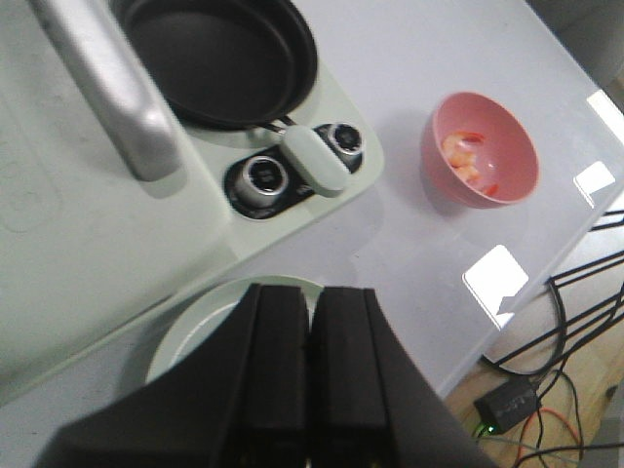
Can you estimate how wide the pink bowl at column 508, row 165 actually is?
Approximately 13 cm
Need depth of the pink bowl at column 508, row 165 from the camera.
Approximately 54 cm
